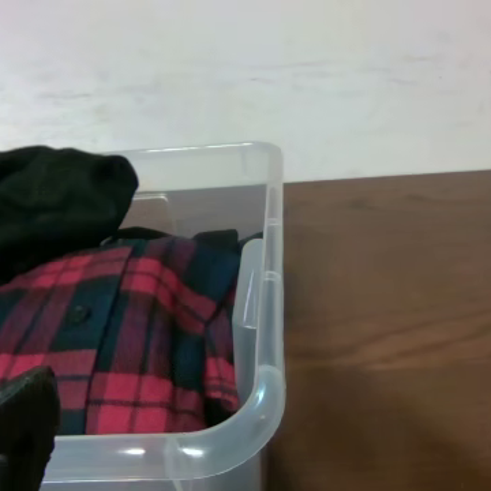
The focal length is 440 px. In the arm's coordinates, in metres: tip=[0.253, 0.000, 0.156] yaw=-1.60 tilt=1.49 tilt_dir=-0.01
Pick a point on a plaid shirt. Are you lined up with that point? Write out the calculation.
Plaid shirt: at (112, 315)
Where the gripper would land if lowered vertically: below the picture
Gap right in the picture ≈ -0.089 m
Gap up in the picture ≈ 0.108 m
Picture right, in the arm's axes = (cos(yaw), sin(yaw)) = (cos(-1.60), sin(-1.60)) = (-0.029, -1.000)
Picture up, in the arm's axes = (-sin(yaw), cos(yaw)) = (1.000, -0.029)
Move = gap right * picture right + gap up * picture up = -0.089 * (-0.029, -1.000) + 0.108 * (1.000, -0.029) = (0.111, 0.086) m
Target = tip + move = (0.253, 0.000) + (0.111, 0.086) = (0.364, 0.086) m
Distance to move = sqrt(0.111^2 + 0.086^2) = 0.140 m
Lined up (within 0.02 m)? 0.140 >= 0.02, so no
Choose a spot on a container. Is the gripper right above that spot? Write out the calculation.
Container: at (209, 186)
Where the gripper would land if lowered vertically: below the picture
Gap right in the picture ≈ -0.064 m
Gap up in the picture ≈ 0.269 m
Picture right, in the arm's axes = (cos(yaw), sin(yaw)) = (cos(-1.60), sin(-1.60)) = (-0.029, -1.000)
Picture up, in the arm's axes = (-sin(yaw), cos(yaw)) = (1.000, -0.029)
Move = gap right * picture right + gap up * picture up = -0.064 * (-0.029, -1.000) + 0.269 * (1.000, -0.029) = (0.271, 0.056) m
Target = tip + move = (0.253, 0.000) + (0.271, 0.056) = (0.524, 0.056) m
Distance to move = sqrt(0.271^2 + 0.056^2) = 0.277 m
Lined up (within 0.02 m)? 0.277 >= 0.02, so no
